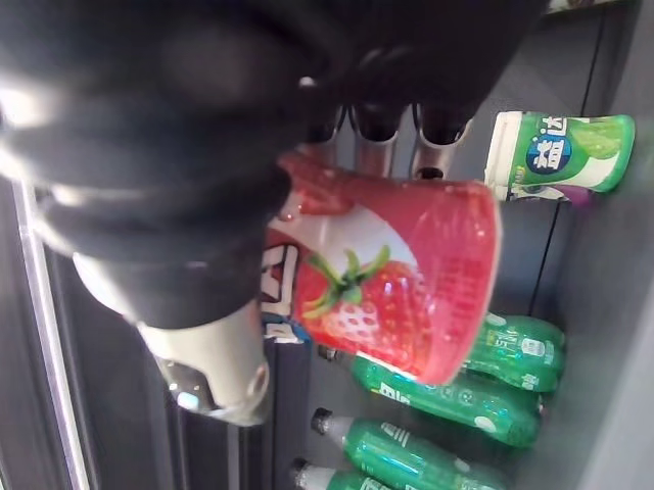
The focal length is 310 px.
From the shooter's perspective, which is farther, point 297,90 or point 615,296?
point 615,296

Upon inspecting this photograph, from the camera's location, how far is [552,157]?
0.259 metres

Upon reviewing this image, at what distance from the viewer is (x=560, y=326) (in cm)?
33.3

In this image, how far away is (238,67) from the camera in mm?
44

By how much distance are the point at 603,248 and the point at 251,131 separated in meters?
0.330

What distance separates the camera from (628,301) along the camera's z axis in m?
0.200

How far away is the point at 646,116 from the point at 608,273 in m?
0.121

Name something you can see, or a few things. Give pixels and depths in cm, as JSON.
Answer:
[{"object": "red strawberry cup", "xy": [393, 277], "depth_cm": 8.6}]

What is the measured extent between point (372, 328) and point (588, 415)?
0.795ft

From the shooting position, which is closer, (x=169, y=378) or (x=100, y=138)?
(x=100, y=138)

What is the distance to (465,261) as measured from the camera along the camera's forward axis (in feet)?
0.265

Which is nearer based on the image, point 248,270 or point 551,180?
point 248,270

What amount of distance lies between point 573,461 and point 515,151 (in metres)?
0.250

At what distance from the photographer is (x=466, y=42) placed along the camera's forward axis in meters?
0.062

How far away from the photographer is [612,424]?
18.6cm

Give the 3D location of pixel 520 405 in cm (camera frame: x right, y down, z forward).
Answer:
(21.4, 15.7, 32.8)

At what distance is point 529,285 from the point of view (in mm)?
406

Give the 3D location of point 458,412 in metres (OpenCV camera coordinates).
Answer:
(0.155, 0.172, 0.343)
